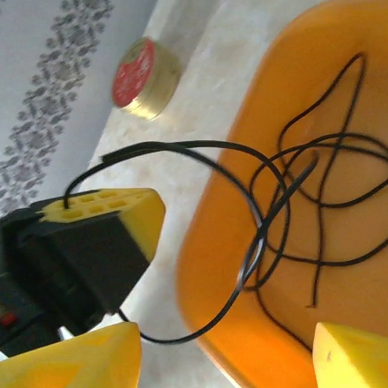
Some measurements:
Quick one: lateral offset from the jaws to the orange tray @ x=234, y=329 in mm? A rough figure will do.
right: 7 mm
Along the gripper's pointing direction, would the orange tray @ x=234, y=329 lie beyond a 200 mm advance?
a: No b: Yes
a
